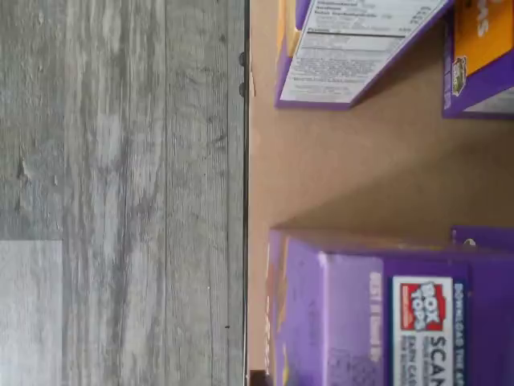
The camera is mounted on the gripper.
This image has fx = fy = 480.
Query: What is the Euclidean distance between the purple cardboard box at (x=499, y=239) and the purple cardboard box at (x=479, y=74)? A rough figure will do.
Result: 87 mm
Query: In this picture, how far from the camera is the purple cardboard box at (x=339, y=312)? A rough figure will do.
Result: 103 mm
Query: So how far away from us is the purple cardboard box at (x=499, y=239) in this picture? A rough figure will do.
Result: 247 mm
